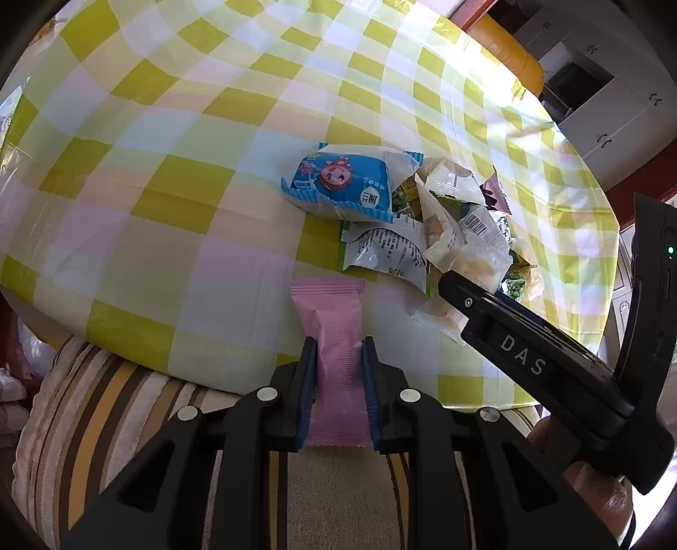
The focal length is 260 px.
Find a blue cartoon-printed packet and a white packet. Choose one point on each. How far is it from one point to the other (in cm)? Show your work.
Blue cartoon-printed packet: at (344, 182), depth ≈ 13.8 cm
White packet: at (381, 247), depth ≈ 15.7 cm
Difference in the image plane ≈ 4.1 cm
Depth difference = 15.7 - 13.8 = 1.9 cm
Straight-line distance = √(difference in the image plane² + depth difference²) = √(4.1² + 1.9²) = 4.5 cm
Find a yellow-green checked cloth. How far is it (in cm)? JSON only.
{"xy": [149, 228], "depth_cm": 12.5}
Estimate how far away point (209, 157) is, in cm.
15.8
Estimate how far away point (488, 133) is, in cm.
38.5
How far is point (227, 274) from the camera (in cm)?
13.9
